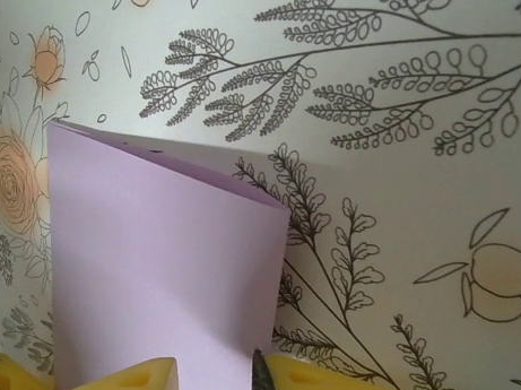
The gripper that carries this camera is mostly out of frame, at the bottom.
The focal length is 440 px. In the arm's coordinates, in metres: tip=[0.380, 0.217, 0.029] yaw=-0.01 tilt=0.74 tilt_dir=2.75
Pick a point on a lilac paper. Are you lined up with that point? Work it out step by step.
Lilac paper: at (168, 247)
Where the gripper would land if it went straight down: (255, 351)
Error right in the image ~ -0.026 m
Error up in the image ~ 0.021 m
Image right, in the arm's axes = (cos(yaw), sin(yaw)) = (cos(-0.01), sin(-0.01)) = (1.000, -0.010)
Image up, in the arm's axes = (-sin(yaw), cos(yaw)) = (0.010, 1.000)
Move = error right * image right + error up * image up = -0.026 * (1.000, -0.010) + 0.021 * (0.010, 1.000) = (-0.026, 0.021) m
Target = tip + move = (0.380, 0.217) + (-0.026, 0.021) = (0.354, 0.238) m
Length of the move = sqrt((-0.026)**2 + 0.021**2) = 0.033 m
Lined up (within 0.02 m)? 0.033 >= 0.02, so no
